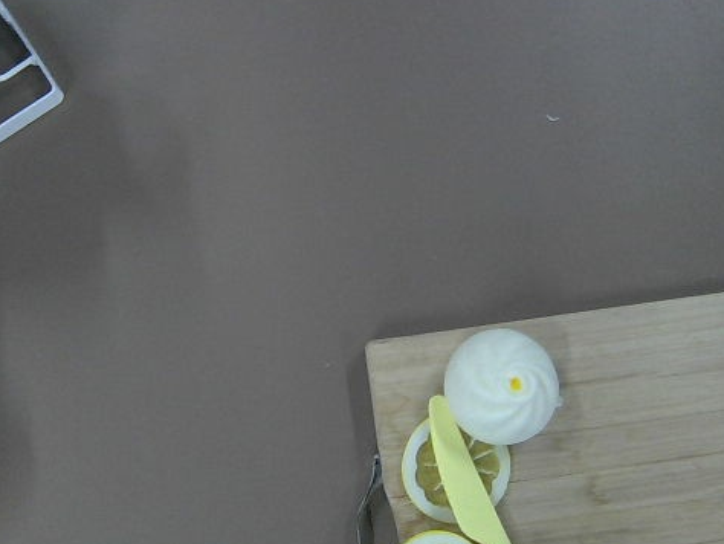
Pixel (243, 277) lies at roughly 0.417 m from the camera.
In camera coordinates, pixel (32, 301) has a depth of 0.409 m.
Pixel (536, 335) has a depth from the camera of 0.403 m.
